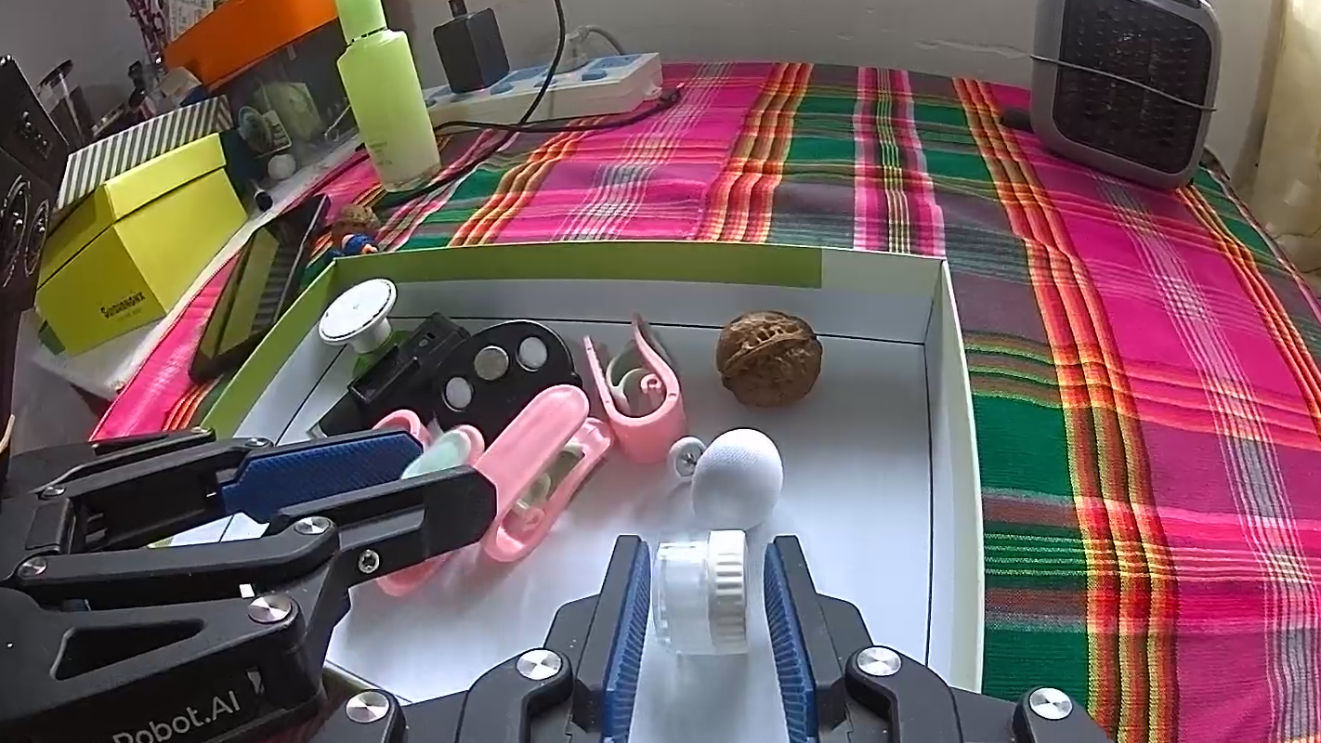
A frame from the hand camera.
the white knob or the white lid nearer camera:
the white lid
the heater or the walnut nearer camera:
the walnut
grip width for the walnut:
3.0 cm
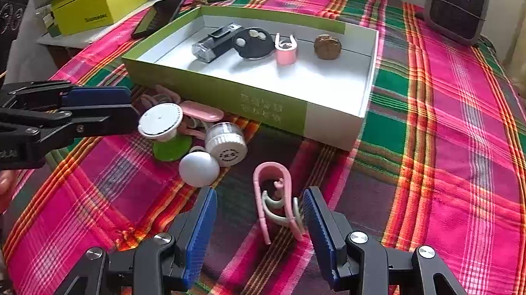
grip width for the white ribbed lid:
2.3 cm
